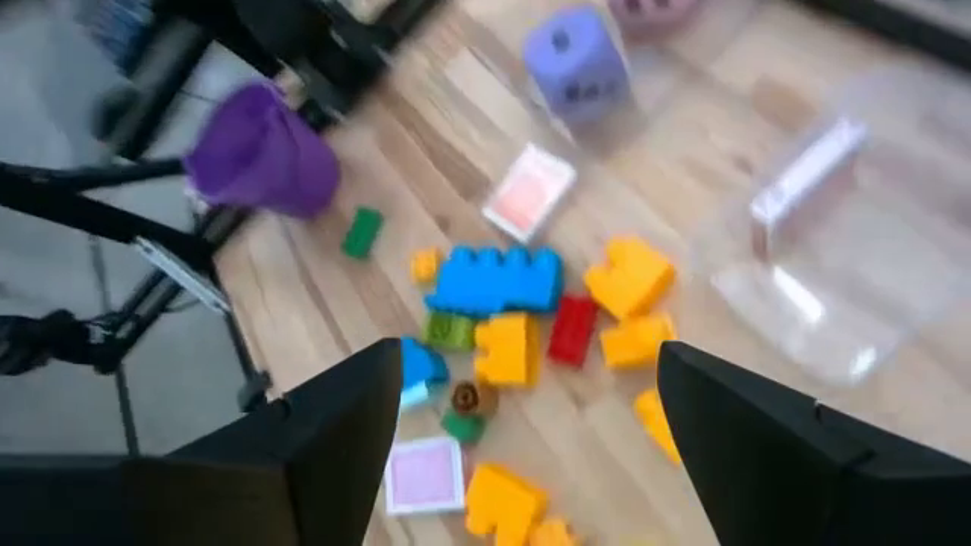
Which direction should the pink-white card pack near (422,472) be nudged, left or right, to bring it sideways toward the small yellow block near (631,340) in the picture?
Options: left | right
right
From the camera's view, which of left or right makes the statement 'the pink-white card pack near (422,472) lies to the ___ of the orange block near (628,281)' true?
Options: left | right
left
